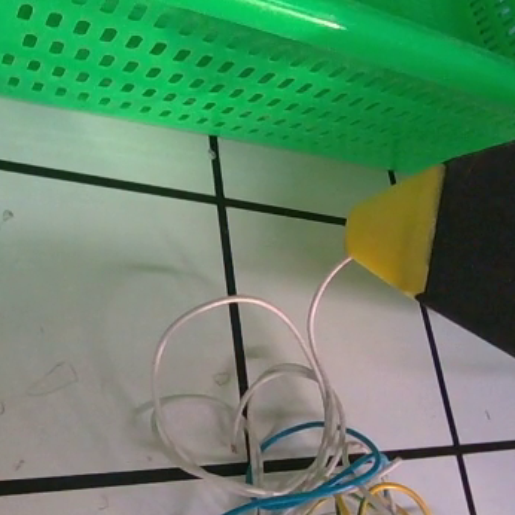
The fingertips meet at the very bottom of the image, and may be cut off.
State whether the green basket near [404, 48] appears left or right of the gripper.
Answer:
right
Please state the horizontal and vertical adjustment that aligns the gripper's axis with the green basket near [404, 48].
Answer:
Move the gripper 1.7 in to the right and 2.4 in up.
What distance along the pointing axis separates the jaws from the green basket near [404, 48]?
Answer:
3.6 in or so.
